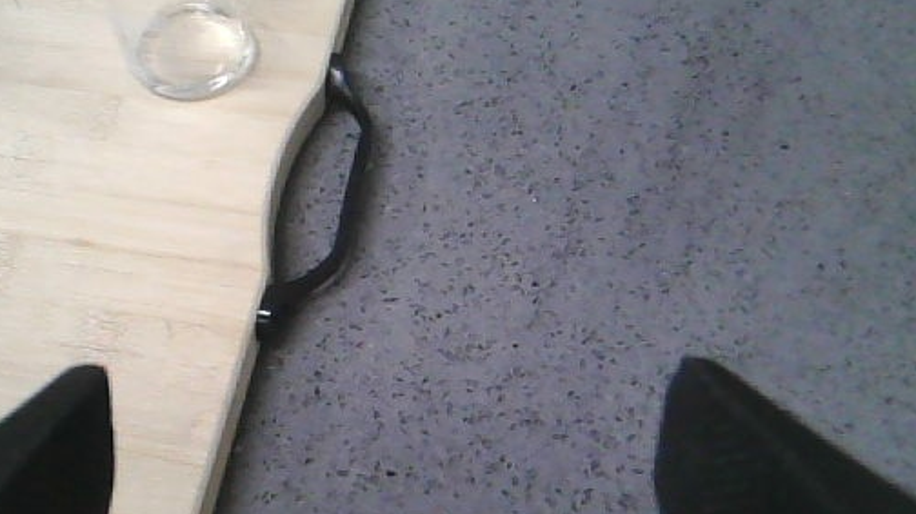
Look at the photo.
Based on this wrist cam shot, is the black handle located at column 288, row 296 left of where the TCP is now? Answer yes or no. Yes.
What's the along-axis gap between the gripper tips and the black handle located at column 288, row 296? I'd say 0.141 metres.
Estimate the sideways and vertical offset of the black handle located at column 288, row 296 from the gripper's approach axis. It's 0.033 metres to the left and 0.056 metres down in the gripper's frame.
